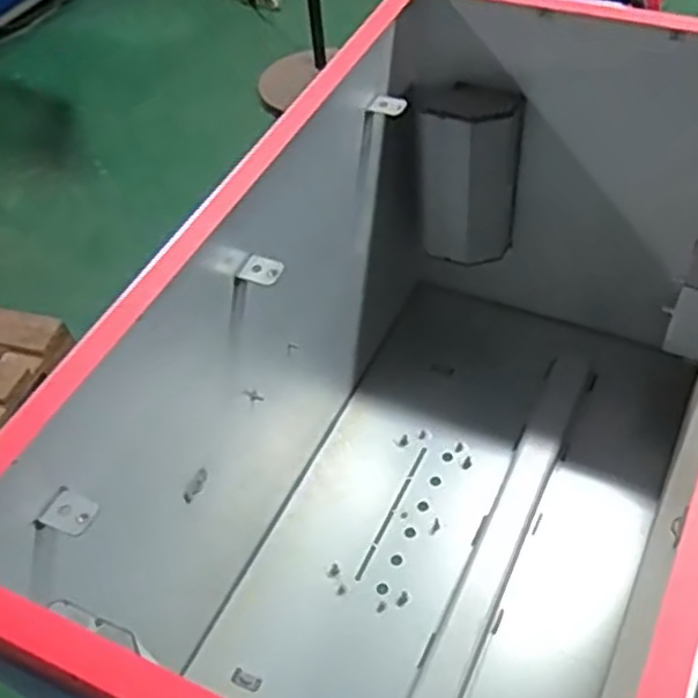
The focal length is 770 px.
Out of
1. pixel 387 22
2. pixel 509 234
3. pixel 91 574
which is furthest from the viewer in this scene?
pixel 509 234

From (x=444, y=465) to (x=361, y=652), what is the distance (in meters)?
0.184

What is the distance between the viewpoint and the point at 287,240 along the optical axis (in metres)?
0.541

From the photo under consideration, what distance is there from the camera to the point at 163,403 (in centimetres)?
49.5

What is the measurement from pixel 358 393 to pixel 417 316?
0.107 meters

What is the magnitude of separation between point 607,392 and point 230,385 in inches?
16.43

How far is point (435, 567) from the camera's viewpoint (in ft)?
2.011

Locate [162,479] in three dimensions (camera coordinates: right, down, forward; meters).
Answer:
(-0.120, 0.086, 0.502)

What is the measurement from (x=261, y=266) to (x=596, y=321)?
0.418 metres

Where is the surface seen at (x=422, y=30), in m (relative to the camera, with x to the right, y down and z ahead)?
(0.057, -0.237, 0.611)

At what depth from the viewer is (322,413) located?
0.696 meters

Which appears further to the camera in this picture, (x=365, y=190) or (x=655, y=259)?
(x=655, y=259)

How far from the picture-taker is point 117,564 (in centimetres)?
47.8

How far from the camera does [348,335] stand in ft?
2.306

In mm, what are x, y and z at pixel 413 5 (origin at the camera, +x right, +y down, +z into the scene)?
(49, -248, 596)

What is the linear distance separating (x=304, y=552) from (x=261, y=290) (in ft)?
0.770

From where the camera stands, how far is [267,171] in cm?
48.2

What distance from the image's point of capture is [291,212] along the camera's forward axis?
20.66 inches

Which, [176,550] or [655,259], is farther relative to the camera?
[655,259]

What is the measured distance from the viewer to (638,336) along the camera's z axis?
2.556ft

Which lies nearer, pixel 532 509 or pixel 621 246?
pixel 532 509

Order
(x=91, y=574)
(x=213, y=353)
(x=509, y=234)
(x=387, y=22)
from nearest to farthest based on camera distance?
1. (x=91, y=574)
2. (x=213, y=353)
3. (x=387, y=22)
4. (x=509, y=234)

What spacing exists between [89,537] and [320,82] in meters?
0.314
